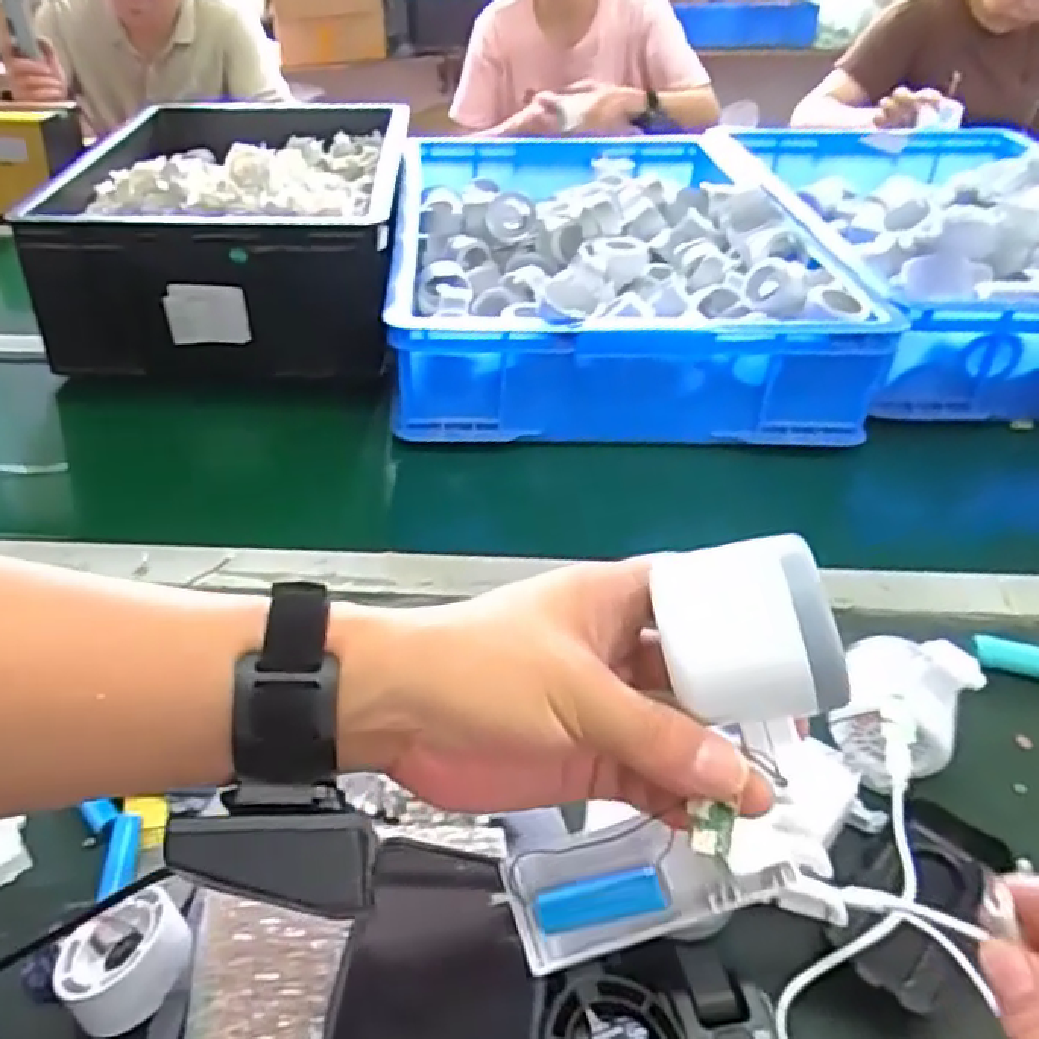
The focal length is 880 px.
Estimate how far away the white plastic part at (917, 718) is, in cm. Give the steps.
Opposite edges: (885, 636), (885, 794)
Actual size ≈ 8.7 cm
Apparent size = 794 - 636 = 158 px
Distance from the camera = focal length × actual size / apparent size = 880 × 8.7 / 158 = 48.5 cm
